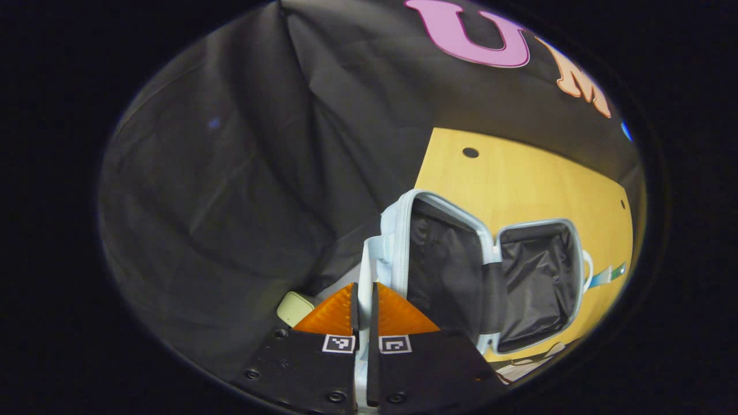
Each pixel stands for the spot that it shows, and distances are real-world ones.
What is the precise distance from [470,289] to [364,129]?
2.301 feet

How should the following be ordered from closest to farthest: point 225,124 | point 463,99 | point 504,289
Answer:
point 504,289, point 225,124, point 463,99

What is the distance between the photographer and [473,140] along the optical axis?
0.475m

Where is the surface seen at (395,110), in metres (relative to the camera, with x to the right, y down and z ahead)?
(0.097, -0.420, 0.584)

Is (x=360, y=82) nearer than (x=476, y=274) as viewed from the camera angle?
No

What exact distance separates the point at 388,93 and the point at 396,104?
0.191 ft

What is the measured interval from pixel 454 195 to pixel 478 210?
70 mm

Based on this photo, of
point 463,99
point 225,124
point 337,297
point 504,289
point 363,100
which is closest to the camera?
point 337,297

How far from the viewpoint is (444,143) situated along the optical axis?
1.637 feet

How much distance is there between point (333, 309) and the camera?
0.317 ft

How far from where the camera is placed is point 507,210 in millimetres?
330

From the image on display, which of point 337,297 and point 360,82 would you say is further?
point 360,82

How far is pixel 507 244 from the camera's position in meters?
0.274

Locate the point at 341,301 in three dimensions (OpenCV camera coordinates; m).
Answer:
(-0.018, 0.068, 0.108)

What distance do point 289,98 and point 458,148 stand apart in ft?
1.831

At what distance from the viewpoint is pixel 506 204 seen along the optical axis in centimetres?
33.8

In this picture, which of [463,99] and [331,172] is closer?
[463,99]

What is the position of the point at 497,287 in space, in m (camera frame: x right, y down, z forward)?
(0.206, 0.139, 0.217)

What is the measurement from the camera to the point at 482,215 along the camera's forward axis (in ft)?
1.133

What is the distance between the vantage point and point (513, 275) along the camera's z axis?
0.771ft

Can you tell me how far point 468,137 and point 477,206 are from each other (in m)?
0.296

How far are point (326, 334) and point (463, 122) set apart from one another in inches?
27.13

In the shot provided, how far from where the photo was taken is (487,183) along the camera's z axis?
1.261 feet
